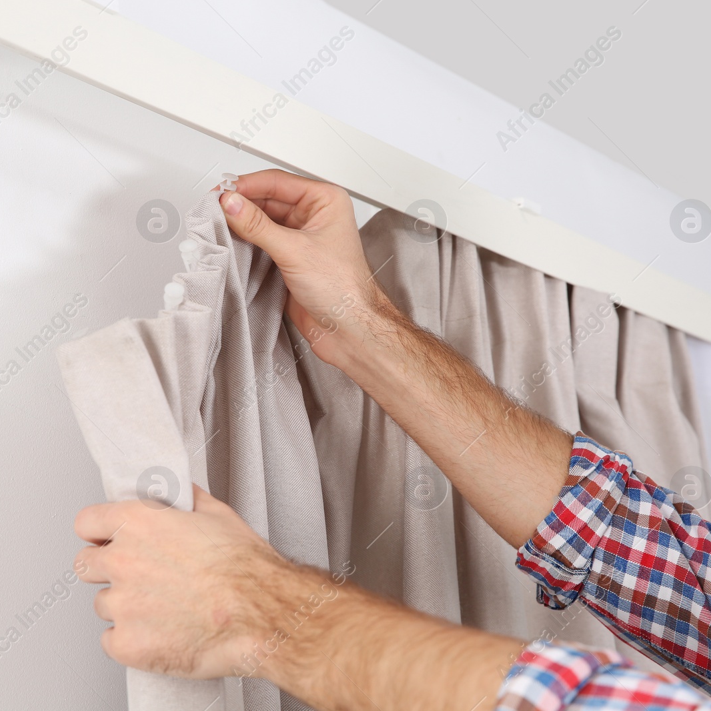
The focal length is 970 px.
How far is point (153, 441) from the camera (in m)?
0.60
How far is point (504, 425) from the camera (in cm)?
81.4
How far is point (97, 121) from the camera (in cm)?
77.8
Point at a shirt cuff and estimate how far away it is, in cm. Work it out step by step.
Position in the image: (575, 523)
Opposite edges: (541, 602), (607, 449)
Apparent size = sqrt((607 - 541)^2 + (602 - 449)^2) = 167 px
Actual size ≈ 13.8 cm
Depth = focal length * actual size / apparent size = 970 * 13.8 / 167 = 80.2 cm
